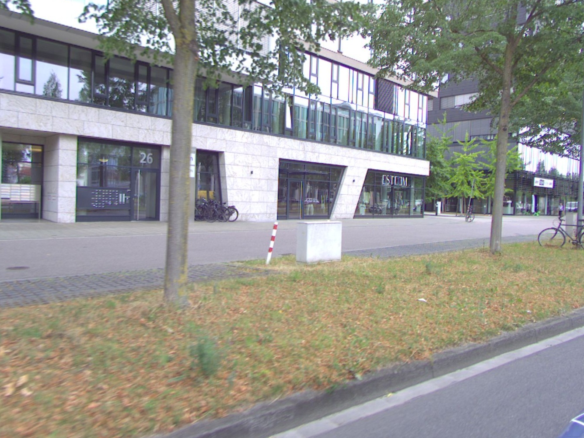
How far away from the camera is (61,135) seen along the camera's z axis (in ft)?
52.7

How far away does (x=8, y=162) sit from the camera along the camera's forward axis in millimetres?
19706

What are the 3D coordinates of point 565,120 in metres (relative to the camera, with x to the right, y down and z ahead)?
(11.42, -4.05, 19.81)

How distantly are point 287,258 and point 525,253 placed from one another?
6328 mm

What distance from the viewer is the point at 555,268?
994 centimetres

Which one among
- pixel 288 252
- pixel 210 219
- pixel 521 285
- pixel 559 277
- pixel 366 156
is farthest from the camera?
pixel 366 156

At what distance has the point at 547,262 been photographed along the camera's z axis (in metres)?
10.7

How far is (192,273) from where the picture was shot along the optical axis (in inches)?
309

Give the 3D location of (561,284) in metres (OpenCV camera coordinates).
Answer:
(4.34, 1.02, 7.73)

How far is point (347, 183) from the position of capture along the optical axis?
28972mm

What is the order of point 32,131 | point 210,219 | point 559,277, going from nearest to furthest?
1. point 559,277
2. point 32,131
3. point 210,219

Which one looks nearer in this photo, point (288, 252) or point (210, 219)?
point (288, 252)

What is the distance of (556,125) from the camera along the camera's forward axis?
18.8 meters

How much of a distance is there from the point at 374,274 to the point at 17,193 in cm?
1530

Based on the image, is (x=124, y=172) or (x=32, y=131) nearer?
(x=32, y=131)

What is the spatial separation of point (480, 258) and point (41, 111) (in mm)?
15164

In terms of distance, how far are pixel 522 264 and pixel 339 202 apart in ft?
60.7

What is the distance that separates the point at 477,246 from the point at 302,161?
13753 millimetres

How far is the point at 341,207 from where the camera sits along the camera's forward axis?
2869 centimetres

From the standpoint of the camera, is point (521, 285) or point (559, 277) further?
point (559, 277)

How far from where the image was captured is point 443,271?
8.51 m

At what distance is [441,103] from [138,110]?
1870 inches

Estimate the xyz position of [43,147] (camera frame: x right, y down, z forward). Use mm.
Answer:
(-10644, -2945, 17375)
